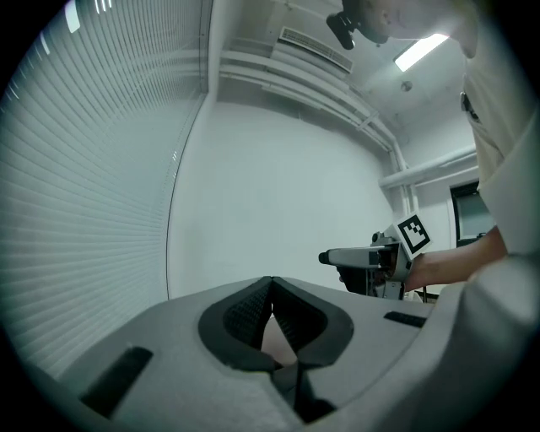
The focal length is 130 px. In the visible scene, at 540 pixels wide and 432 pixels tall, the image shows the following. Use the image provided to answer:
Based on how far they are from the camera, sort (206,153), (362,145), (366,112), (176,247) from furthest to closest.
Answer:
(362,145)
(366,112)
(206,153)
(176,247)

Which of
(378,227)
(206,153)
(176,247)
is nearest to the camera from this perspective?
(176,247)

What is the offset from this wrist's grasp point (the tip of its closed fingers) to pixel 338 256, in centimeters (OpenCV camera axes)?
(10.0, 1.2, 7.2)

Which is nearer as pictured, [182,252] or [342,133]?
[182,252]

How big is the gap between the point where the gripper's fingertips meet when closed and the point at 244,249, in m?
0.968

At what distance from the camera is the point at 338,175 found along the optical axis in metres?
1.472

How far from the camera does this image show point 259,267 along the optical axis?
103.6 cm

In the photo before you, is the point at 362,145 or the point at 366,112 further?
the point at 362,145

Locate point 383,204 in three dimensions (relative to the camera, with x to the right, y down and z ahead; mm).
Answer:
(1913, -174, 1741)

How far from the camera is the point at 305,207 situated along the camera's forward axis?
125.1 cm

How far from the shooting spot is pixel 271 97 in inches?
54.11

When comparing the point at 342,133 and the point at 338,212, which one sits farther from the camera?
the point at 342,133

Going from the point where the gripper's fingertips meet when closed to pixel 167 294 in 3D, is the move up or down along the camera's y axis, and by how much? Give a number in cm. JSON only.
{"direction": "down", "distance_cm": 43.7}

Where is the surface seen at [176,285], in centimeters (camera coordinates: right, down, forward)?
(-65.0, 49.2, 69.8)

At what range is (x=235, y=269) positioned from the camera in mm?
976

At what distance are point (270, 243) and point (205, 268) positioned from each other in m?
0.578

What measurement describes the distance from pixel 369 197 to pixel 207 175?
214.0 centimetres

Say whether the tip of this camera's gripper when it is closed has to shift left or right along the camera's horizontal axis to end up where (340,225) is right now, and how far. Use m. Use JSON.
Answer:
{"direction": "right", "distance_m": 0.797}

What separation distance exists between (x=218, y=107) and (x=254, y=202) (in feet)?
3.977

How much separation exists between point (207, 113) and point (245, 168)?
70.0cm

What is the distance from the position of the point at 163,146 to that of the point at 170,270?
728 millimetres

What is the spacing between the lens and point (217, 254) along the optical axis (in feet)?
3.117

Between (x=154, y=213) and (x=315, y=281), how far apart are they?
1.400 metres

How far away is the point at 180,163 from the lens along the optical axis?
2.334 ft

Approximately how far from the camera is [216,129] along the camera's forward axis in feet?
3.600

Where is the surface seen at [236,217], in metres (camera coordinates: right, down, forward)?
(-0.284, 0.020, 1.043)

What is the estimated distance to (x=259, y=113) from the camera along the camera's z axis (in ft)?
4.177
